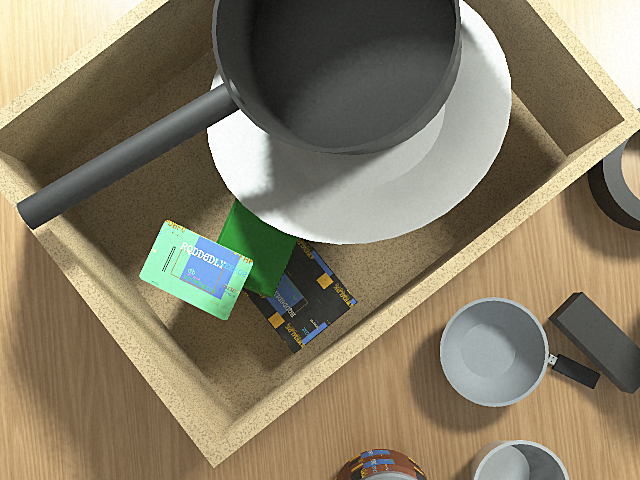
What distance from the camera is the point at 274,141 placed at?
75.5 centimetres

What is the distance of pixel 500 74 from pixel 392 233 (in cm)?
15.1

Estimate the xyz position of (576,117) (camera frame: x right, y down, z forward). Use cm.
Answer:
(20.8, -9.9, 77.5)

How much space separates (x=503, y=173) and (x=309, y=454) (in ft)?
1.002

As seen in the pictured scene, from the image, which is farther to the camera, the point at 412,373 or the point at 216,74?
the point at 412,373

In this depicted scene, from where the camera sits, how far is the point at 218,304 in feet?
2.550

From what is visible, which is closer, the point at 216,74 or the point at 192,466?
the point at 216,74

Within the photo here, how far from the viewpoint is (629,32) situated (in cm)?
87.3

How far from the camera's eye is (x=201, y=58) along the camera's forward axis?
2.850 feet

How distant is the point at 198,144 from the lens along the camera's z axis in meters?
0.863

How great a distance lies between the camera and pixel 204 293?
78.1cm

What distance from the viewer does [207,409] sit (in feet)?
2.442

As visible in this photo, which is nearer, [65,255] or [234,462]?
[65,255]

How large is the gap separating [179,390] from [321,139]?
0.218m

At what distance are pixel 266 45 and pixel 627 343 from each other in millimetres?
397

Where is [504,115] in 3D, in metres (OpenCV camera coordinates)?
(0.138, -0.093, 0.712)

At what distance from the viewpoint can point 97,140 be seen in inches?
33.98

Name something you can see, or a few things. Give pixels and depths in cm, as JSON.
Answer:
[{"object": "bowl", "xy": [494, 351], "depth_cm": 84.8}, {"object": "box", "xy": [304, 298], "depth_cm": 82.5}]
